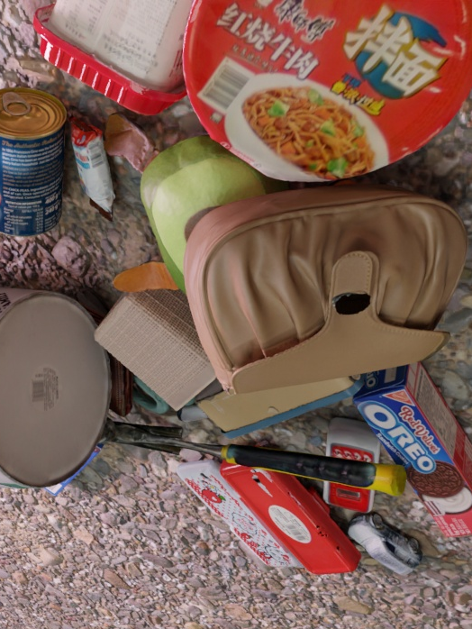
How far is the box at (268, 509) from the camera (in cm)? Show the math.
Endpoints: (178, 466), (356, 567)
True size ≈ 24.3 cm
Size in the image = √((356 − 178)² + (567 − 466)²) = 205 px
Focal length ≈ 830 px
Distance = focal length × true size ÷ size in the image = 830 × 24.3 ÷ 205 = 98.4 cm
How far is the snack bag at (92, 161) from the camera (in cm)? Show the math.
Endpoints: (82, 118), (104, 217)
True size ≈ 8.9 cm
Size in the image = √((104 − 82)² + (217 − 118)²) = 101 px
Distance = focal length × true size ÷ size in the image = 830 × 8.9 ÷ 101 = 73.1 cm
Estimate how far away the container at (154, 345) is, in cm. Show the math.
Endpoints: (116, 276), (195, 398)
True size ≈ 13.9 cm
Size in the image = √((195 − 116)² + (398 − 276)²) = 145 px
Distance = focal length × true size ÷ size in the image = 830 × 13.9 ÷ 145 = 79.6 cm
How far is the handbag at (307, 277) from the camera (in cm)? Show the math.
Endpoints: (184, 276), (461, 276)
True size ≈ 20.4 cm
Size in the image = 461 − 184 = 277 px
Distance = focal length × true size ÷ size in the image = 830 × 20.4 ÷ 277 = 61.1 cm
